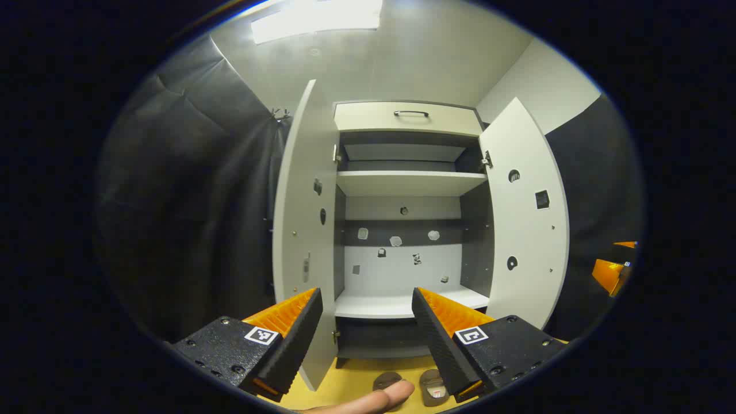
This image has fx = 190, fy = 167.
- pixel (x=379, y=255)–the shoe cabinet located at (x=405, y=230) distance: 14.9 centimetres.
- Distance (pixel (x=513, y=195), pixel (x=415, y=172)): 28.5 centimetres.
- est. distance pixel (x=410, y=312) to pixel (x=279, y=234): 42.5 centimetres.
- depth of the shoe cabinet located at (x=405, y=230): 70.4 centimetres.
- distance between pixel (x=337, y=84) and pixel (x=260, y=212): 137.4 centimetres.
